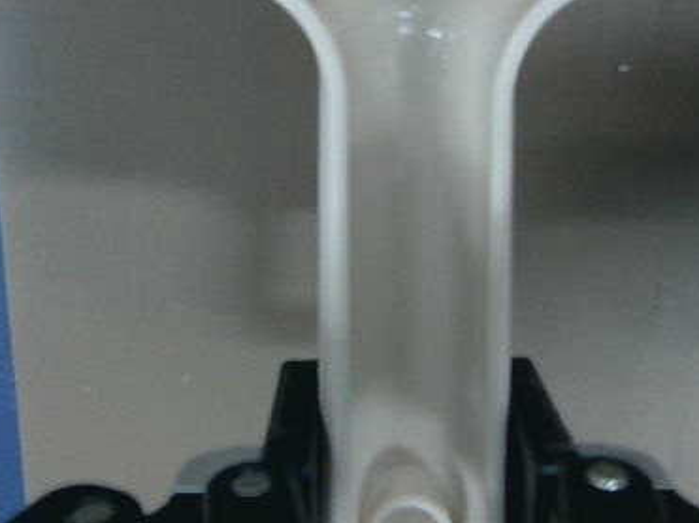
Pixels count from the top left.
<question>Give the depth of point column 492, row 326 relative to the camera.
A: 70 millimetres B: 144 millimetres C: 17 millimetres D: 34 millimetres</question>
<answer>B</answer>
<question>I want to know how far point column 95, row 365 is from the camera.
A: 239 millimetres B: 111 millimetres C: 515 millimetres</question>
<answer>A</answer>
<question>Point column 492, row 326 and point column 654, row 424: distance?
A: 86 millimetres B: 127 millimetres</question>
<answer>B</answer>
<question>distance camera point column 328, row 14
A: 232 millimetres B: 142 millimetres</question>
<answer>B</answer>
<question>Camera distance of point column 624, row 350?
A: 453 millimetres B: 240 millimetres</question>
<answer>B</answer>
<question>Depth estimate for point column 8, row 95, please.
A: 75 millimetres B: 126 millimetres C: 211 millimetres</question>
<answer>C</answer>
